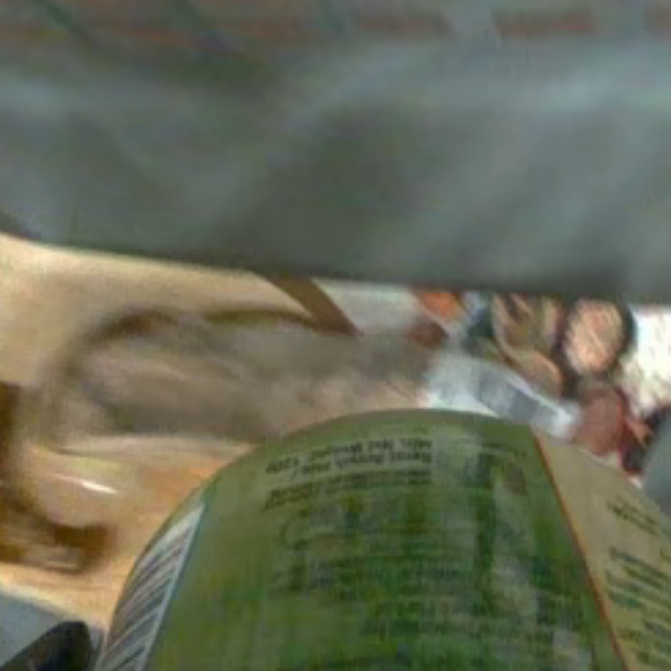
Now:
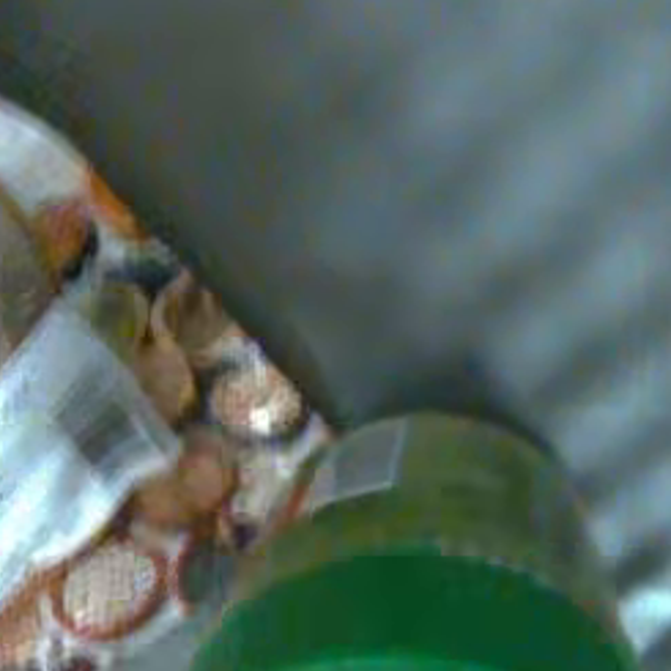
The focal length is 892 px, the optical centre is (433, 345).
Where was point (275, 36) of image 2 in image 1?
[456, 282]
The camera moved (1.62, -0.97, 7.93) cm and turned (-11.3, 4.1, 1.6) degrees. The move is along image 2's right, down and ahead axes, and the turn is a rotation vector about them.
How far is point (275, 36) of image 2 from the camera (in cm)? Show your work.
Same point in image 1: (456, 282)
Lens distortion: small
With the camera's turn undone = (456, 282) rotated by (11.3, -4.1, -1.6) degrees = (387, 100)
Shift in x = 387 - 275 = 112 px
Pixels from centre = 387 - 433 = -46 px
Depth = (focal length * move right - pixels from centre * move ahead) / shift = (892 * 1.62 - (-46) * 7.93) / 112 = (1445.04 - (-364.78)) / 112 = 1809.82 / 112 = 16.2 cm
